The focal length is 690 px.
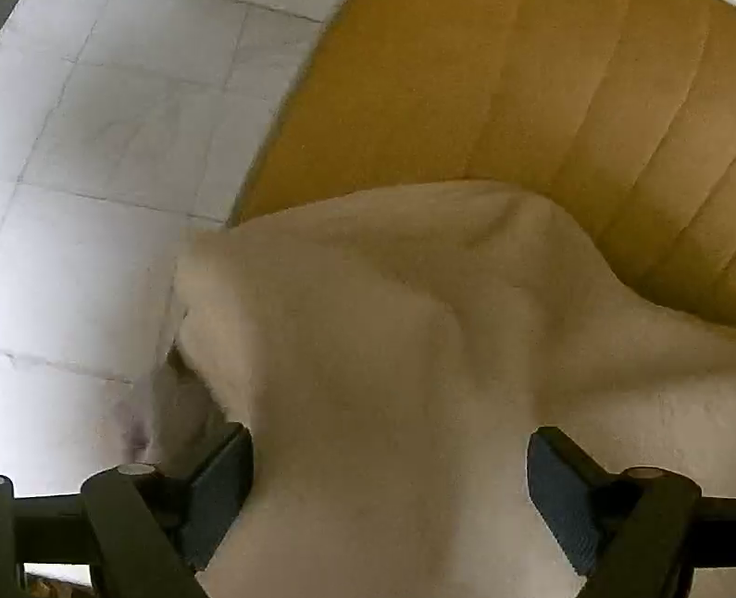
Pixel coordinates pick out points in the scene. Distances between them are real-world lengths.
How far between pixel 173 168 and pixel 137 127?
0.102 m

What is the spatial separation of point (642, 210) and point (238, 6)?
3.792ft

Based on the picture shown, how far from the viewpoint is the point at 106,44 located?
1.126 meters

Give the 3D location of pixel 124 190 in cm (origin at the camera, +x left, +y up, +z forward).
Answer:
(37.1, 16.3, 100.2)

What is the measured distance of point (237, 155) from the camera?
1094mm

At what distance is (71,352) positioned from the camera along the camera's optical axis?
86.7cm

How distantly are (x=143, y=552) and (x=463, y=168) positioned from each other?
24.9 centimetres

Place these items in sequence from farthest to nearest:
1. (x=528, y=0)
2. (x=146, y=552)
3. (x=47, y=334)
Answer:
(x=47, y=334) → (x=528, y=0) → (x=146, y=552)

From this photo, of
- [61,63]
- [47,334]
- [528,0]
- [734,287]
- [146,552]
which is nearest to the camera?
[146,552]

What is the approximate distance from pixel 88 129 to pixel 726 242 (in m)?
0.976

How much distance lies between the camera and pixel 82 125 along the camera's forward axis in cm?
103.4

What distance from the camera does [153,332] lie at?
91.4cm

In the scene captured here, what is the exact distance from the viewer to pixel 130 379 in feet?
2.868

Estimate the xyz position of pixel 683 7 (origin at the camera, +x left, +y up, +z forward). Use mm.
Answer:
(-152, 140, 288)

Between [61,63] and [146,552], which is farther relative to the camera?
[61,63]

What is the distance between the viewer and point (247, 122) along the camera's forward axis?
3.720 ft

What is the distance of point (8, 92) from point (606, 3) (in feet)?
3.438

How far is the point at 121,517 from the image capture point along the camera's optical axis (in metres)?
0.084

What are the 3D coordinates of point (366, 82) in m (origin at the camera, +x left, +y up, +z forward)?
(0.001, 0.092, 0.285)

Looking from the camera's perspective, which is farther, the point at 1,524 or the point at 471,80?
the point at 471,80

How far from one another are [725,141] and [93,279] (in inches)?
32.69

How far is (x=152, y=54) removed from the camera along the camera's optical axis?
1.147 meters

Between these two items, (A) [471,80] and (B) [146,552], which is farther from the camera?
(A) [471,80]
